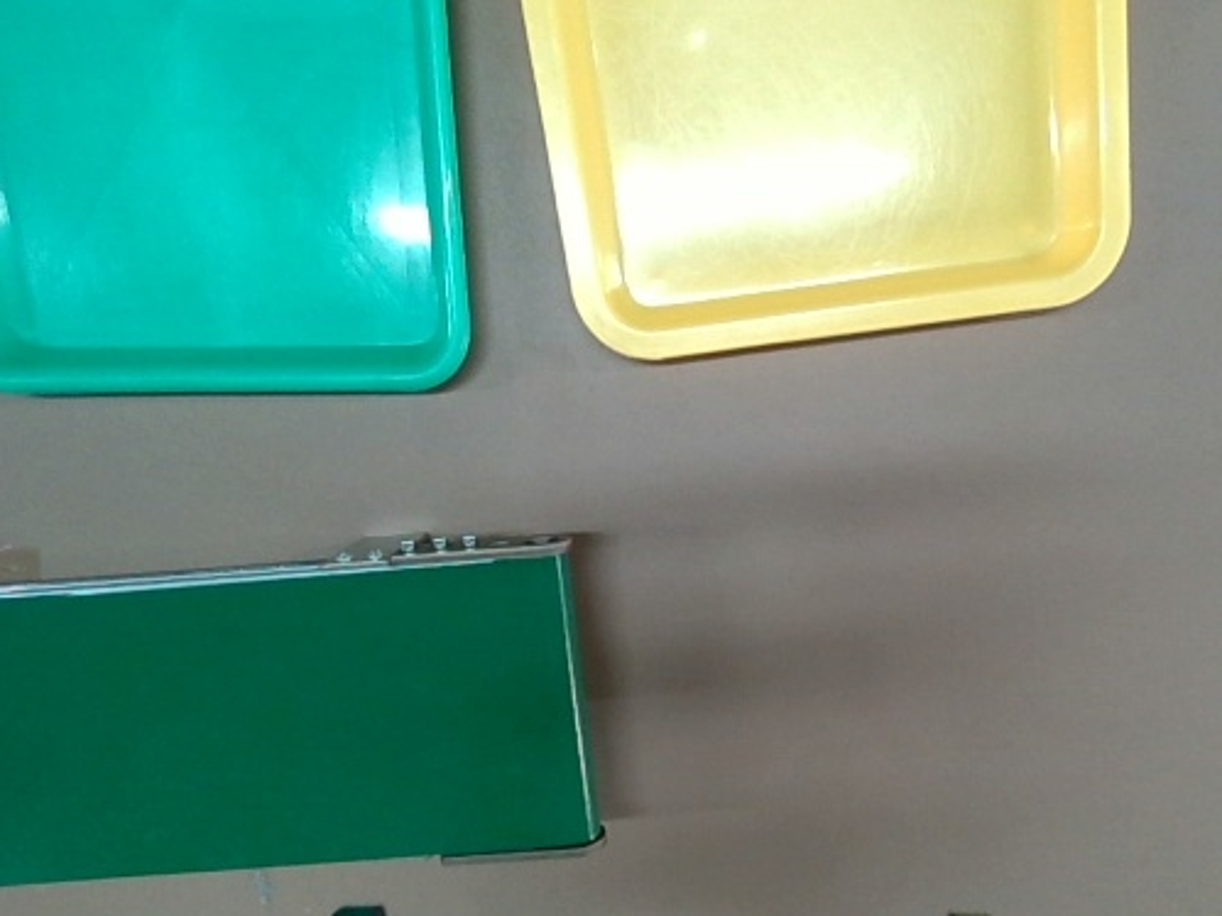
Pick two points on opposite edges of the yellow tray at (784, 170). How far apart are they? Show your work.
True size ≈ 26.7 cm
Opposite edges: (554, 180), (1127, 180)
Apparent size = 1127 − 554 = 573 px
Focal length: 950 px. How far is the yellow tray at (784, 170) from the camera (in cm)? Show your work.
Distance = focal length × true size / apparent size = 950 × 26.7 / 573 = 44.3 cm
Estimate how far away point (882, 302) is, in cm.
45.9
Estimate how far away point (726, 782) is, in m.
0.55
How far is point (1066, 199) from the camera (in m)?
0.46
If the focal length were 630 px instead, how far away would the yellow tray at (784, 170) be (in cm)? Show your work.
Distance = focal length × true size / apparent size = 630 × 26.7 / 573 = 29.4 cm
